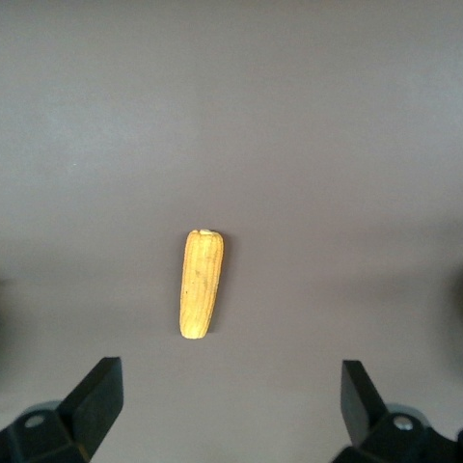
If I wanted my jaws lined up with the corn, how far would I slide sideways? left by 6.5 cm
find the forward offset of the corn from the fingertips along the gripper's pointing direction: 33.3 cm
